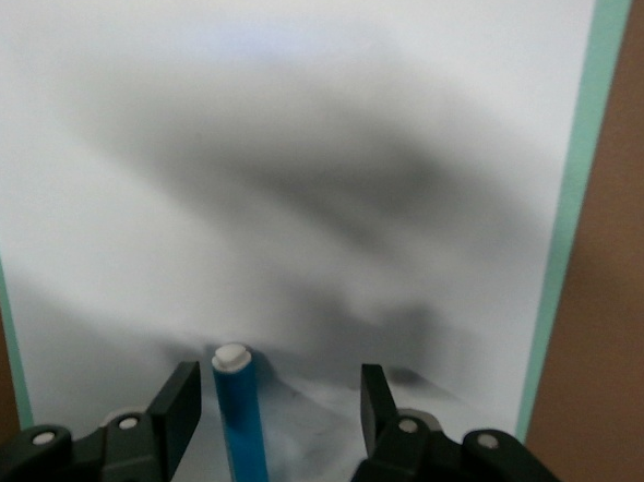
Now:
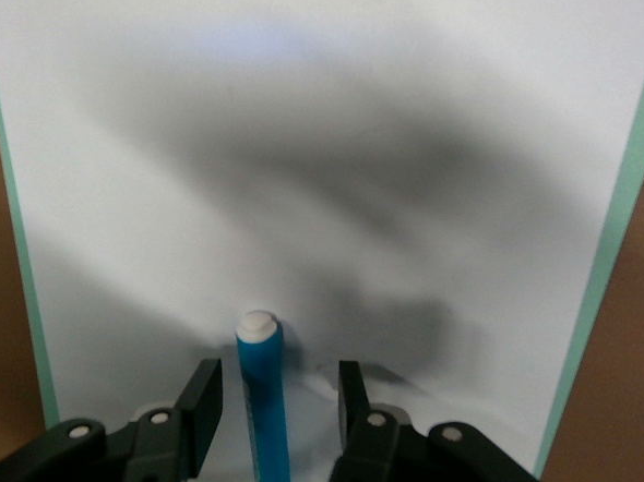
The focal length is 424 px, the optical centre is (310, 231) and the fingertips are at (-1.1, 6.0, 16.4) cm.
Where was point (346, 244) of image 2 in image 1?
[329, 259]
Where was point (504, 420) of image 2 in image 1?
[489, 418]
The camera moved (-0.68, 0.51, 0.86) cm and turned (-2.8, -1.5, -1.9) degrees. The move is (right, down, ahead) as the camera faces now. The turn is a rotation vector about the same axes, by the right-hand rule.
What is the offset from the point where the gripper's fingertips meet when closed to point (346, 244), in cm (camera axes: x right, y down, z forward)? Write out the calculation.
In image 1: (329, 259)
Lens distortion: small
With the camera's turn undone = (329, 259) rotated by (2.8, 1.5, 1.9) degrees = (339, 239)
Disparity in x = 339 - 346 = -7 px, too small to triangulate
Estimated depth ≈ 15.1 cm
Right of the camera = (x - centre x) · depth / focal length = (346 - 310) · 15.1 / 424 = 1.3 cm
Down from the camera = (y - centre y) · depth / focal length = (244 - 231) · 15.1 / 424 = 0.5 cm
Offset = (right, down, depth) - fingertips = (1.3, 0.5, 15.1) - (-1.1, 6.0, 16.4) = (2.4, -5.5, -1.3) cm
If I closed now, would that point be between the fingertips? no
